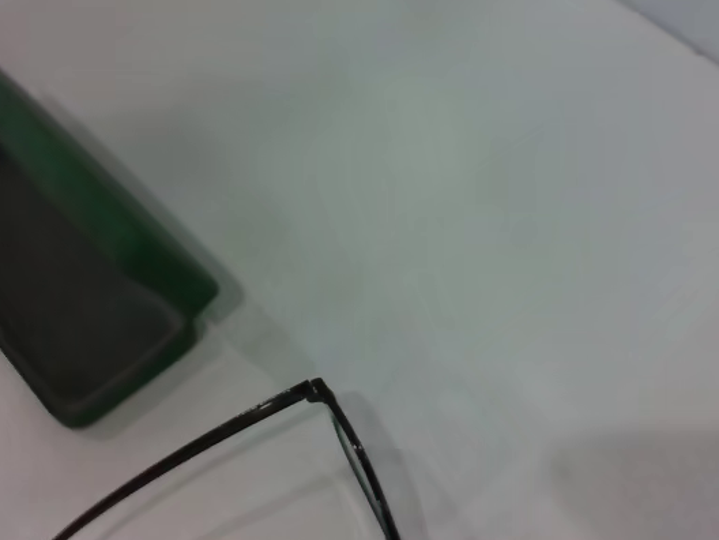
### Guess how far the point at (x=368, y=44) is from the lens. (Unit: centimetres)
45.7 centimetres.

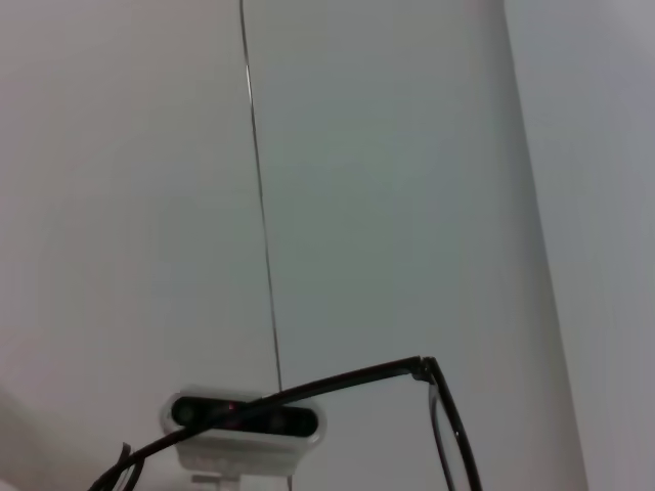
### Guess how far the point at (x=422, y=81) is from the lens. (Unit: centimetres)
76.0 centimetres.

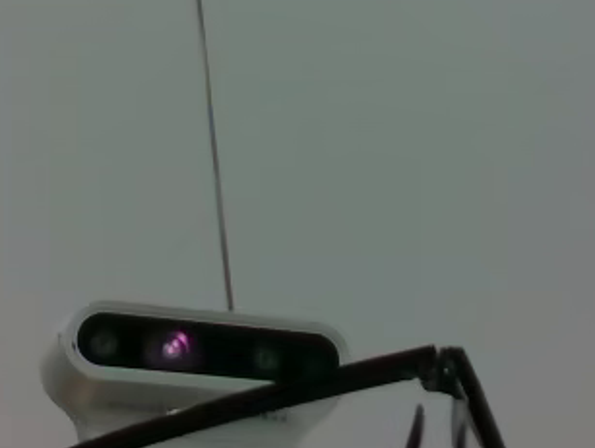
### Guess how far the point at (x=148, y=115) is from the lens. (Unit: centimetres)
70.6 centimetres.

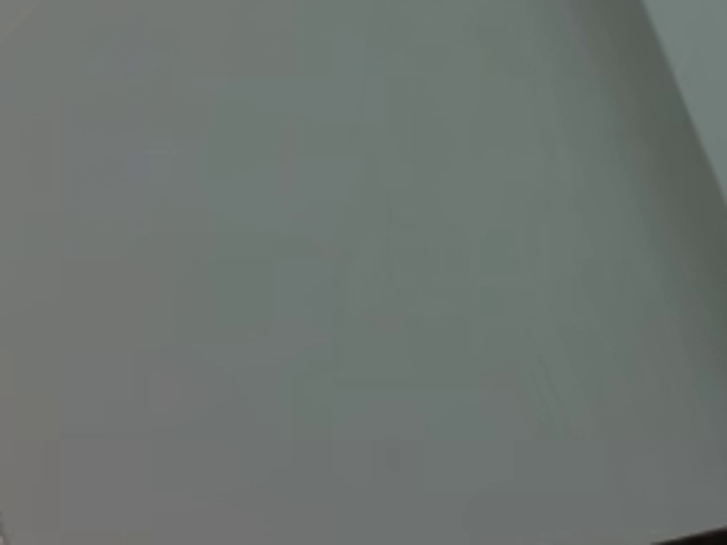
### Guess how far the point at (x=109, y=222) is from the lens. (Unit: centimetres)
71.5 centimetres.

